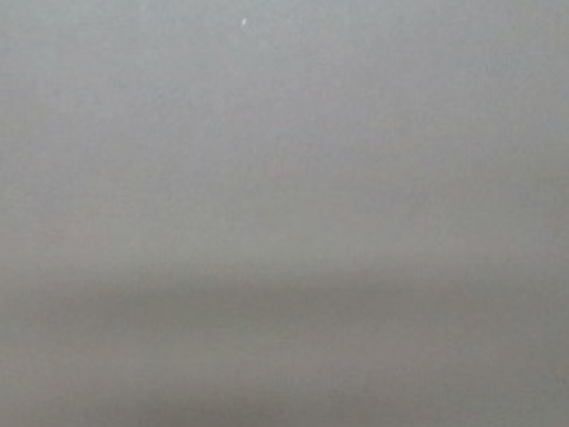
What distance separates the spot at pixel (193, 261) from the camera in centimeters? about 49.6cm
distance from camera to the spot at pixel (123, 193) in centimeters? about 48.8cm
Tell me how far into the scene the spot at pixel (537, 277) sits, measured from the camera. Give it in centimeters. about 51.2cm
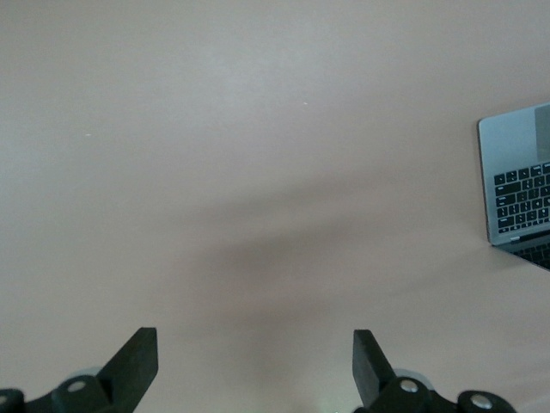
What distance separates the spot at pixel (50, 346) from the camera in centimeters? about 58.3cm
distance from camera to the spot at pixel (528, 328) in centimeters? about 59.2cm
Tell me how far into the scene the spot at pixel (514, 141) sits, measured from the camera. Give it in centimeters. about 50.7cm
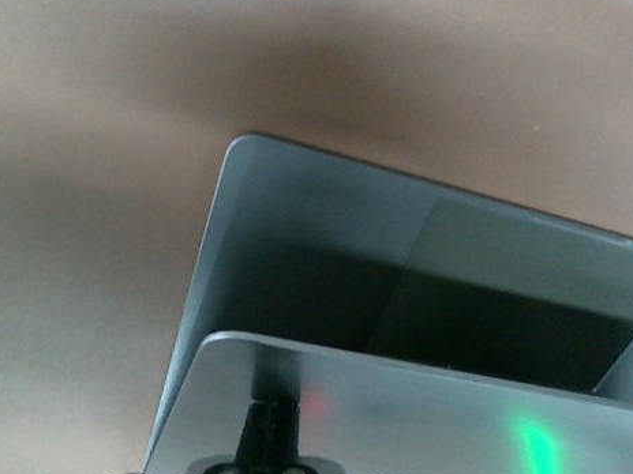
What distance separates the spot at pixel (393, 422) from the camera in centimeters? about 18.3cm
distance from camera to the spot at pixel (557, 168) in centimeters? about 21.8cm
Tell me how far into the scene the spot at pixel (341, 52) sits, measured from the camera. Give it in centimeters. about 18.3cm
